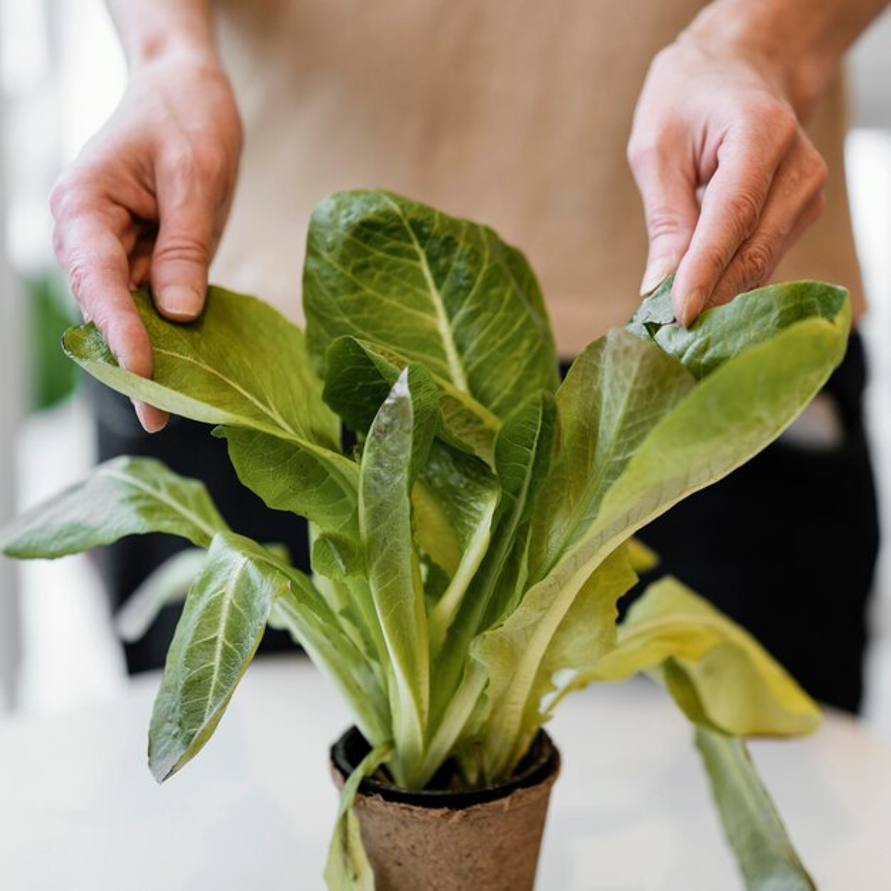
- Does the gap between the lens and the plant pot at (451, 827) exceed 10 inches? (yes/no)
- Yes
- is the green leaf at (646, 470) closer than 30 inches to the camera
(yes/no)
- Yes
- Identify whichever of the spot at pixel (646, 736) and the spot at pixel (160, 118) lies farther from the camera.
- The spot at pixel (646, 736)
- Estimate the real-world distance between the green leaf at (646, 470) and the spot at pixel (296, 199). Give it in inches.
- Approximately 17.2 inches
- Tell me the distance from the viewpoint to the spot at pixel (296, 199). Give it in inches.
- Approximately 37.4 inches
